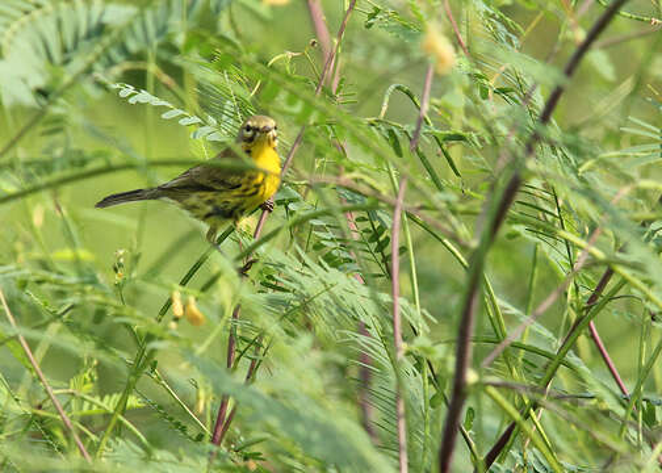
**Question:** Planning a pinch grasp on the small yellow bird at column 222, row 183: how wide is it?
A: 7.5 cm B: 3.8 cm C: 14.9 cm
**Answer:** B: 3.8 cm

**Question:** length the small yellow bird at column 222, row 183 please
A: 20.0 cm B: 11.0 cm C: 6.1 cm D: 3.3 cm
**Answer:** B: 11.0 cm

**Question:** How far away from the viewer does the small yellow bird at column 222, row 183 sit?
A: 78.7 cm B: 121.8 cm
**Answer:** A: 78.7 cm

